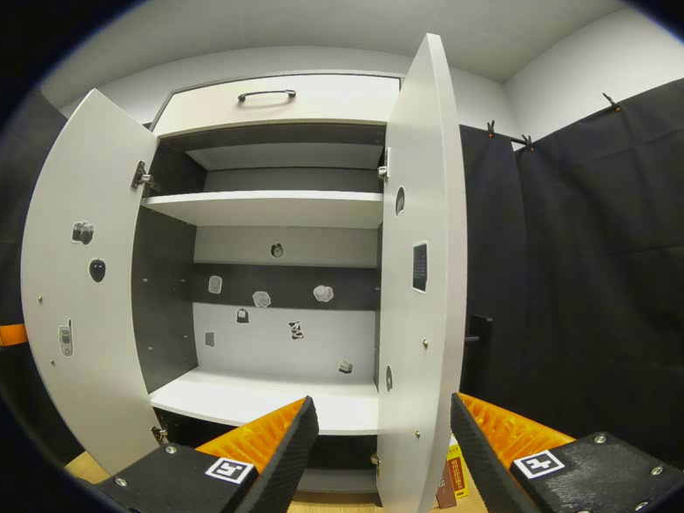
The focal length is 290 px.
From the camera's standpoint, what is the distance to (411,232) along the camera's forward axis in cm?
27.8

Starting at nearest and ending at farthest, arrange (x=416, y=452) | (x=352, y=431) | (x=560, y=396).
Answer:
(x=416, y=452), (x=352, y=431), (x=560, y=396)

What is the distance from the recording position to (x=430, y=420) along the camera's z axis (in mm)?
179

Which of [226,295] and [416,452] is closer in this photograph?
[416,452]

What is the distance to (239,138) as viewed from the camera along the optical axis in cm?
56.6

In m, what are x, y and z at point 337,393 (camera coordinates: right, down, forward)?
(-0.022, 0.414, 0.670)

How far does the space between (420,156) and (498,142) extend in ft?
4.088

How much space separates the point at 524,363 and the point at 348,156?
1193 mm

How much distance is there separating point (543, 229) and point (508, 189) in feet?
0.882

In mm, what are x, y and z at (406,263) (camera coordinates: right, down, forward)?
(68, 8, 291)

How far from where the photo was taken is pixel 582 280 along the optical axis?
76.9 cm

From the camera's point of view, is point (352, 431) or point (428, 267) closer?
point (428, 267)

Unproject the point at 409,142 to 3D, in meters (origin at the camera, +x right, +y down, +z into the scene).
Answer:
(0.076, -0.154, 0.299)

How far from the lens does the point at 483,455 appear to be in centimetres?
7.3

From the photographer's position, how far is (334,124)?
51.2cm

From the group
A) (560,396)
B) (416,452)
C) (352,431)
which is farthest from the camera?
(560,396)

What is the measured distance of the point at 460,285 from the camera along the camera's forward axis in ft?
0.577

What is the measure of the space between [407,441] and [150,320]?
0.619 metres

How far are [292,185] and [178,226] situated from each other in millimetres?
355

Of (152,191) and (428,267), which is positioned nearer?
(428,267)

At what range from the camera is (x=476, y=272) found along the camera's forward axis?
1032 millimetres

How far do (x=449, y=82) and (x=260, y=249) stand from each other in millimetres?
695

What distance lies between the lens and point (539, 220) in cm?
103.5
